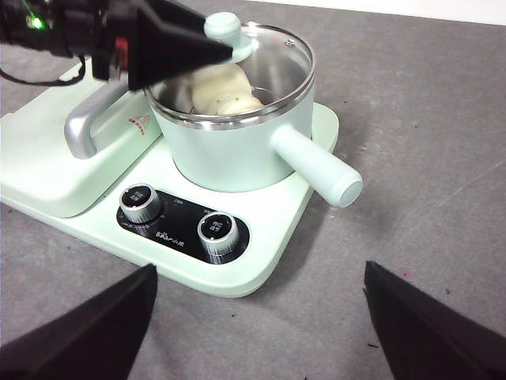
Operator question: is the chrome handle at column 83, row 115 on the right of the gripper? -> No.
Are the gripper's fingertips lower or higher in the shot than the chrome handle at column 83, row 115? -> The gripper's fingertips are lower in the shot.
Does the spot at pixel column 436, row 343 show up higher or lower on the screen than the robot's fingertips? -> The spot at pixel column 436, row 343 is lower in the image.
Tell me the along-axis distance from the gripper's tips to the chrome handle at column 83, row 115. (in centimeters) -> Roughly 23.2 centimeters ahead of the tips.
